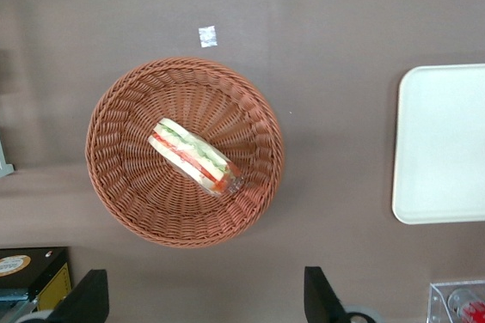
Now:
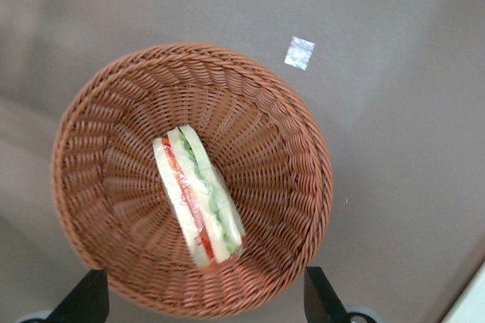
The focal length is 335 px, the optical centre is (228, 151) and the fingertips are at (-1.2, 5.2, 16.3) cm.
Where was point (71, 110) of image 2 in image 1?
[88, 146]
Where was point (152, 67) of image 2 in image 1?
[122, 93]
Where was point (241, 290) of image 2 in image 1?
[253, 203]
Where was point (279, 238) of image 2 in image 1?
[260, 158]
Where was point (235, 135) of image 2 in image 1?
[196, 108]
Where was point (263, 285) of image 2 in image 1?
[264, 191]
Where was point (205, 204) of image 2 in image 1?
[195, 155]
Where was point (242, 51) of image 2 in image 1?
[172, 54]
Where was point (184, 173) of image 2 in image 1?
[175, 146]
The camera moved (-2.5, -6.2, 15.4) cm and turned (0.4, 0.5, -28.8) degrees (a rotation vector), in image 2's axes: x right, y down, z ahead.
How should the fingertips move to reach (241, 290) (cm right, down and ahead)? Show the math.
Same point in image 1: (253, 203)
Lens distortion: small
Without the rotation = (253, 203) rotated by (-0.4, -0.5, 28.8) degrees = (221, 210)
Parallax in y = 210 - 290 = -80 px
Pixels from centre = 210 - 151 = 59 px
Depth = (focal length * move down - pixels from centre * move ahead) / parallax = (335 * (-6.2) - 59 * 15.4) / (-80) = (-2077 - 908.6) / (-80) = -2985.6 / (-80) = 37.3 cm
Right of the camera ≈ 1.4 cm
Down from the camera ≈ 15.7 cm
From the fingertips = (right, down, depth) - fingertips = (1.4, 15.7, 37.3) - (-1.2, 5.2, 16.3) = (2.6, 10.5, 21.0) cm
Is that point where the fingertips would close? no
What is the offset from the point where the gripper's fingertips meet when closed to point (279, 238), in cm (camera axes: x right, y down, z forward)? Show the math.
Same point in image 1: (260, 158)
Lens distortion: small
Without the rotation = (260, 158) rotated by (-0.4, -0.5, 28.8) degrees = (249, 174)
Parallax in y = 174 - 238 = -64 px
Pixels from centre = 174 - 151 = 23 px
Depth = (focal length * move down - pixels from centre * move ahead) / parallax = (335 * (-6.2) - 23 * 15.4) / (-64) = (-2077 - 354.2) / (-64) = -2431.2 / (-64) = 38.0 cm
Right of the camera ≈ 5.7 cm
Down from the camera ≈ 10.0 cm
From the fingertips = (right, down, depth) - fingertips = (5.7, 10.0, 38.0) - (-1.2, 5.2, 16.3) = (6.9, 4.8, 21.7) cm
Is that point where the fingertips would close? no
